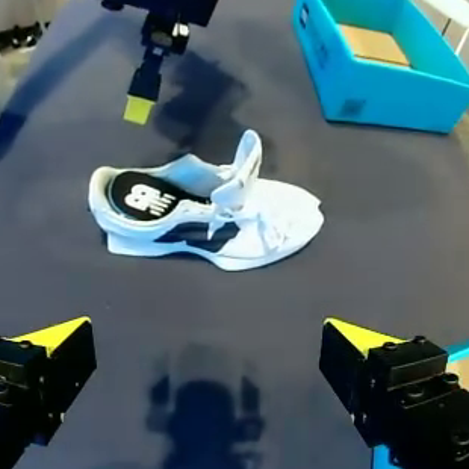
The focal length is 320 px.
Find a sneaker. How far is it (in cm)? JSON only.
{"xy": [209, 221], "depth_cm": 34.9}
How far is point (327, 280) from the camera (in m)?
0.40
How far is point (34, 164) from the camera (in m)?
0.48
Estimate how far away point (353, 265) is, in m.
0.41
